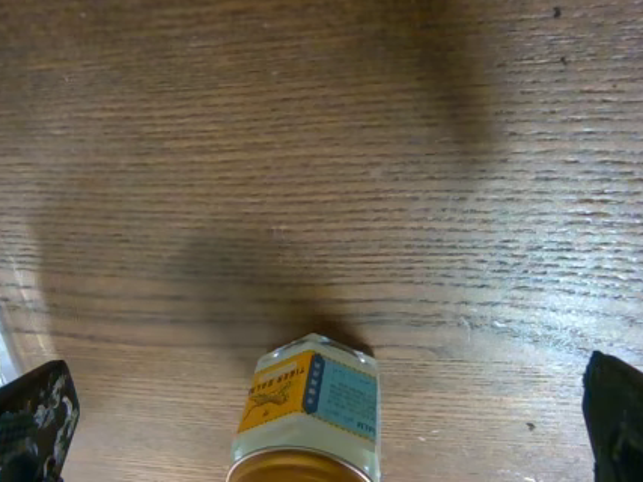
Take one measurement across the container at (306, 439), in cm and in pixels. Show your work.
True span ≈ 3.8 cm
Opposite edges: (246, 408), (378, 408)
Span in the image = 378 - 246 = 132 px
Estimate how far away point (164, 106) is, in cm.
12.7
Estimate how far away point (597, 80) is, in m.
0.109
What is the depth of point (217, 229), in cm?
14.3
